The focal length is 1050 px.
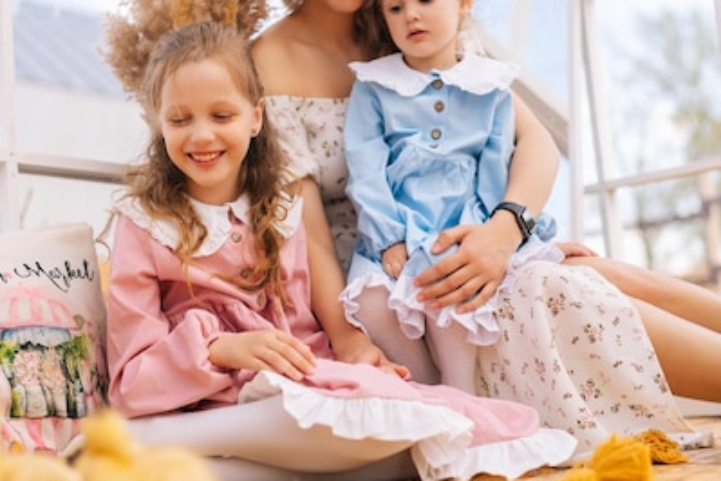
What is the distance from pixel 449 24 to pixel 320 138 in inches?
13.0

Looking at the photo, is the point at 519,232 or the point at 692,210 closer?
the point at 519,232

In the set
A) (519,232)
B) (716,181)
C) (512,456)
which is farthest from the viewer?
(716,181)

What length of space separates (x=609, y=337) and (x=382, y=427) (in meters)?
0.47

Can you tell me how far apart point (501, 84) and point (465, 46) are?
0.18 metres

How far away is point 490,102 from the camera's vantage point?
2042 mm

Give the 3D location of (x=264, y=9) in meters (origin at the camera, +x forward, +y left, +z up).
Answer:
(2.19, 0.20, 0.49)

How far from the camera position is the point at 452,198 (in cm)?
197

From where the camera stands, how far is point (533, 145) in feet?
6.74

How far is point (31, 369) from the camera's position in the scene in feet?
5.36

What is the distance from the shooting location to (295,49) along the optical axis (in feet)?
7.07

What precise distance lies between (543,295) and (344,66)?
0.71m

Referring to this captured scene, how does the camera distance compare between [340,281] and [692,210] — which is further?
[692,210]

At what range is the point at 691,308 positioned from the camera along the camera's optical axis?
191cm

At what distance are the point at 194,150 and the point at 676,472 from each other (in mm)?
887

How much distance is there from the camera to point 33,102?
83.4 inches

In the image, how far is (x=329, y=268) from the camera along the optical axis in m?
1.90

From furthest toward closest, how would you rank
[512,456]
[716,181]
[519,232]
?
[716,181]
[519,232]
[512,456]

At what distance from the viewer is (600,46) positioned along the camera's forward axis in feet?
8.98

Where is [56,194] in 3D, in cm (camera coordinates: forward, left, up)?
(210, 62, 9)

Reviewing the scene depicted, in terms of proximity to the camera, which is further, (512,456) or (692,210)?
(692,210)

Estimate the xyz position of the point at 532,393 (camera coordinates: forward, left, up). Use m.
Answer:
(1.76, -0.28, -0.25)

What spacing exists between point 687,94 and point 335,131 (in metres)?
0.99
